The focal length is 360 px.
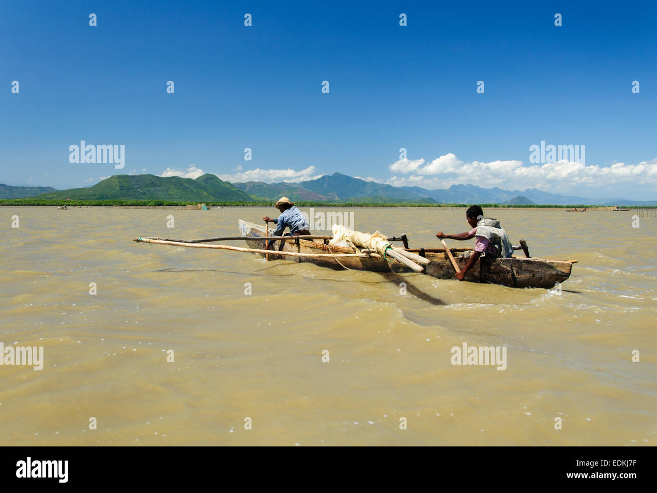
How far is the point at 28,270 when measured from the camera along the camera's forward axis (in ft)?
24.7

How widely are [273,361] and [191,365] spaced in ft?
2.54

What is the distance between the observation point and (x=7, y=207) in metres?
55.0

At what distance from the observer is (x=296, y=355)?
3732mm

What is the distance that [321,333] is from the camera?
14.5ft

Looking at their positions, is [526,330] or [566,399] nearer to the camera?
[566,399]

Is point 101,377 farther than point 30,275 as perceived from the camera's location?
No

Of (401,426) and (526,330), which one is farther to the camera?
(526,330)

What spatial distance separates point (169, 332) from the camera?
4343 millimetres

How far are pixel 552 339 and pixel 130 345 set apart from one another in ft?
15.7

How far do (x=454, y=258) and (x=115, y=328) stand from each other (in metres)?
5.78

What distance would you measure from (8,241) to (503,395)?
52.2ft

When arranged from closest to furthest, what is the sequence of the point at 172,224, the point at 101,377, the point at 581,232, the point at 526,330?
1. the point at 101,377
2. the point at 526,330
3. the point at 581,232
4. the point at 172,224

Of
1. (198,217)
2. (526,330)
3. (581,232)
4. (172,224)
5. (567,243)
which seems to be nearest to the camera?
(526,330)

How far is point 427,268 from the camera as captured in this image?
7729mm

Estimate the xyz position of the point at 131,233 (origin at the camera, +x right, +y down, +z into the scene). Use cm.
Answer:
(-930, -61, 1697)

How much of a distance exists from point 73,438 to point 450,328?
3911 mm

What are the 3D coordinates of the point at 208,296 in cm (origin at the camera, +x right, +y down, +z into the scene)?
(-206, 86, 616)

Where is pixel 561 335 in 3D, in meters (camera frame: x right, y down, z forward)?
(2.83, 1.08, 4.40)

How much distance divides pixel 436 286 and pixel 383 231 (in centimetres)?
1387

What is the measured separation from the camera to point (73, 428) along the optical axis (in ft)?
7.97

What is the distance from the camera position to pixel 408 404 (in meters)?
2.78

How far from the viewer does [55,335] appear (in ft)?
13.0
